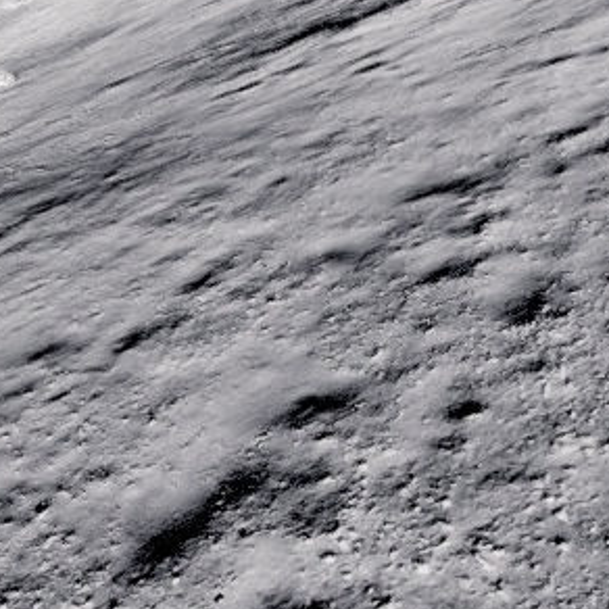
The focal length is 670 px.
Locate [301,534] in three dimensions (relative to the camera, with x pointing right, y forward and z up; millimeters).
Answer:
(-82, 5599, -1687)

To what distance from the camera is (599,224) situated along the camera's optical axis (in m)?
7.78

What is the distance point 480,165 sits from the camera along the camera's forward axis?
954cm

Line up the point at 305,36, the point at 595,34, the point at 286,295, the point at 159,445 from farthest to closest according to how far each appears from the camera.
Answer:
1. the point at 305,36
2. the point at 595,34
3. the point at 286,295
4. the point at 159,445

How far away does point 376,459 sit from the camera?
599 cm

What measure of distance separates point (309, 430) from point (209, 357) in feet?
5.71

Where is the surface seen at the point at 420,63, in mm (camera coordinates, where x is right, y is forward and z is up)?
(2360, 13654, 4990)

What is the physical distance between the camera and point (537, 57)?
1215 centimetres

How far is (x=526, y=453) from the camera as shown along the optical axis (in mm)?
5699

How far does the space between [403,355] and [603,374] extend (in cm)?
165

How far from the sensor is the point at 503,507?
5.39 meters

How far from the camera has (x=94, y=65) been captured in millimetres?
26055

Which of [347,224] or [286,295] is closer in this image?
[286,295]

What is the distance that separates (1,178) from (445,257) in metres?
12.9

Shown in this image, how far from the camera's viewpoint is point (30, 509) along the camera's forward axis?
256 inches

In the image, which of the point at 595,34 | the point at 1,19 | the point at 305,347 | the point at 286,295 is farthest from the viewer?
the point at 1,19

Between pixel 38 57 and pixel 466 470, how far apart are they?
114 ft

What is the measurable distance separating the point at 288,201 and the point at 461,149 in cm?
264

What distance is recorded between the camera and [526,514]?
5.31 m

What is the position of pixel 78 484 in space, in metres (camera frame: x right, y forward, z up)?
(-2.21, 6.61, -1.70)

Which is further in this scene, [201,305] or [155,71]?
[155,71]

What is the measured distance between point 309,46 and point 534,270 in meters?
12.2

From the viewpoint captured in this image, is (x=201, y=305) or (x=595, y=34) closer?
(x=201, y=305)
